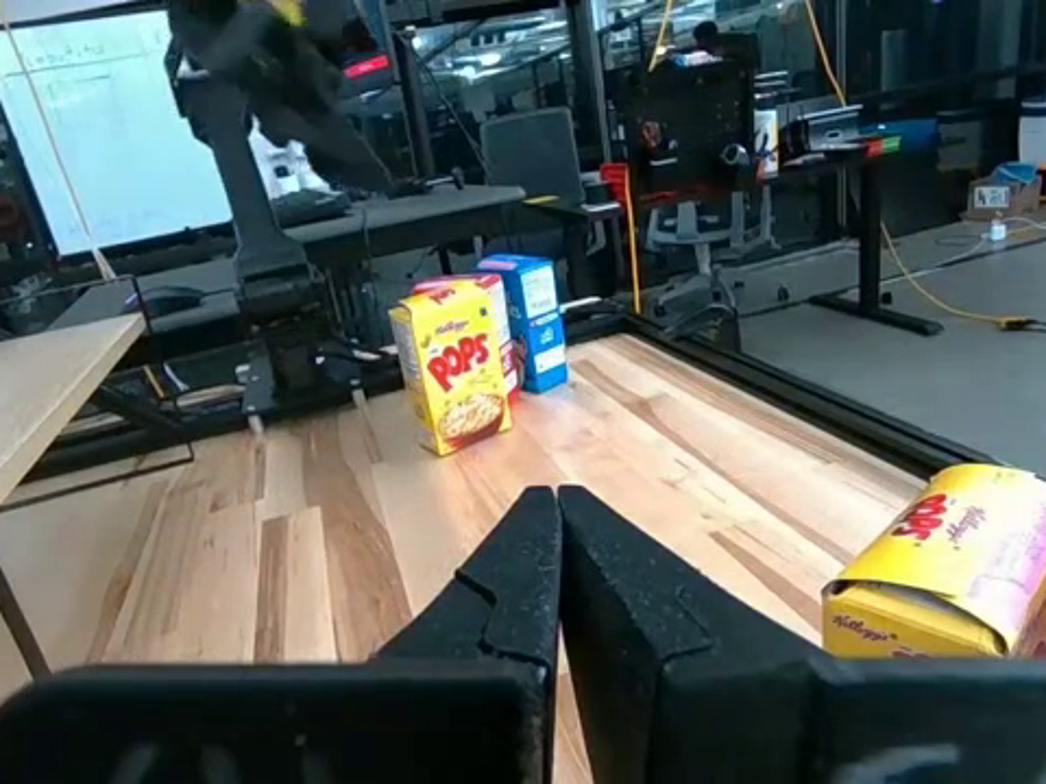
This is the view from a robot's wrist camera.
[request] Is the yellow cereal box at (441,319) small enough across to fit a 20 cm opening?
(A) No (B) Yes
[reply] (B)
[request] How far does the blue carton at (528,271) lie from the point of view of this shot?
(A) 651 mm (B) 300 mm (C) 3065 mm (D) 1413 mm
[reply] (A)
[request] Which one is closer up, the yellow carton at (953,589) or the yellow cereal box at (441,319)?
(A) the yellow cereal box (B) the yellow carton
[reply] (B)
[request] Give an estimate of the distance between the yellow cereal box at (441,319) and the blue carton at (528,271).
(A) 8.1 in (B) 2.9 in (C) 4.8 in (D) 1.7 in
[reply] (C)
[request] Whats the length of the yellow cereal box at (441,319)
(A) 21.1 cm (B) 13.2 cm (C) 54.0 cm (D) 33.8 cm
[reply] (B)
